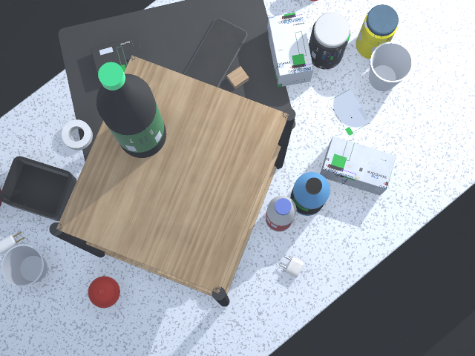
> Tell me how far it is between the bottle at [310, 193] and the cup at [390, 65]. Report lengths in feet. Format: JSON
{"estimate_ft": 1.2}
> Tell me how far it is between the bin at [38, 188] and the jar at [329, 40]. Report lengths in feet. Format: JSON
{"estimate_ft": 2.1}
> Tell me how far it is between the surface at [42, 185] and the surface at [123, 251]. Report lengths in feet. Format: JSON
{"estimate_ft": 1.6}
